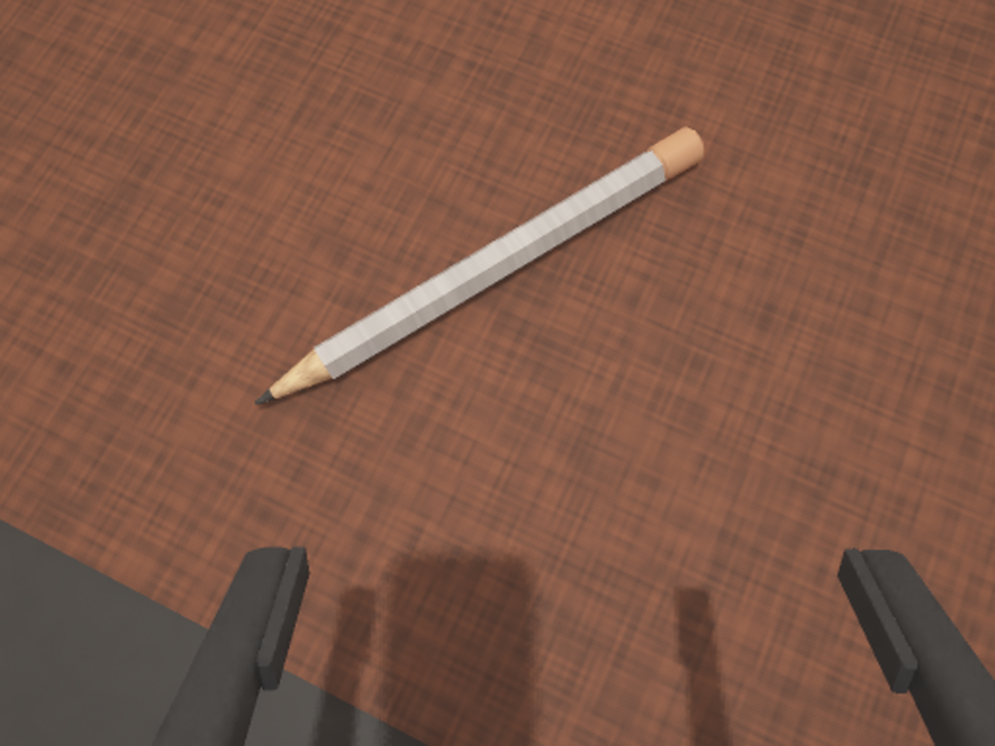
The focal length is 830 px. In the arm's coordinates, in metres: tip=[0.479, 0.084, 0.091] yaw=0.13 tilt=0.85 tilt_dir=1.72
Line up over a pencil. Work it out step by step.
Pencil: pixel (490, 263)
Spot straight below the gripper: (547, 595)
Error right in the image ≈ -0.012 m
Error up in the image ≈ 0.074 m
Image right, in the arm's axes = (cos(yaw), sin(yaw)) = (cos(0.13), sin(0.13)) = (0.992, 0.130)
Image up, in the arm's axes = (-sin(yaw), cos(yaw)) = (-0.130, 0.992)
Move = error right * image right + error up * image up = -0.012 * (0.992, 0.130) + 0.074 * (-0.130, 0.992) = (-0.022, 0.072) m
New position = tip + move = (0.479, 0.084) + (-0.022, 0.072) = (0.457, 0.156) m
Length of the move = sqrt((-0.022)^2 + 0.072^2) = 0.075 m
Lined up before moving (within 0.02 m)? 0.075 >= 0.02, so no
